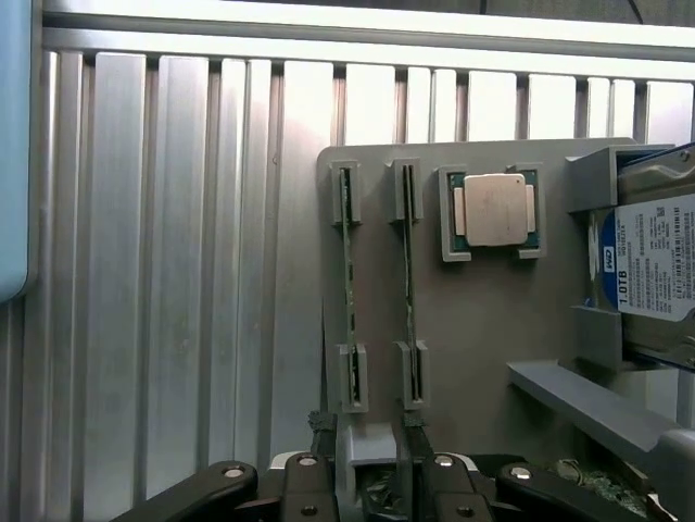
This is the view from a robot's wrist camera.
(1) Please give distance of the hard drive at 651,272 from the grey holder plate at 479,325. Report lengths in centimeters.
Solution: 10
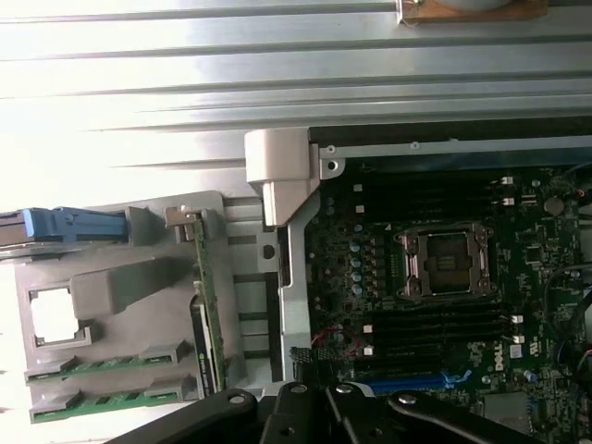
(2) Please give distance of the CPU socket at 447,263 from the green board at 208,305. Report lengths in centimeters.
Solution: 23
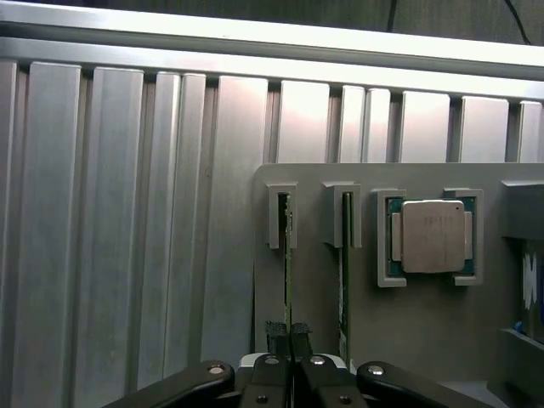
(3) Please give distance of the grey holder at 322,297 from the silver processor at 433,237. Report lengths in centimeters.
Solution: 7
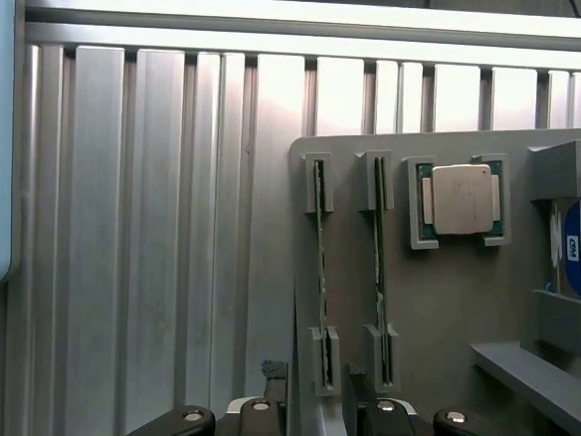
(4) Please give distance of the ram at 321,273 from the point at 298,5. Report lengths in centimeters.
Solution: 18
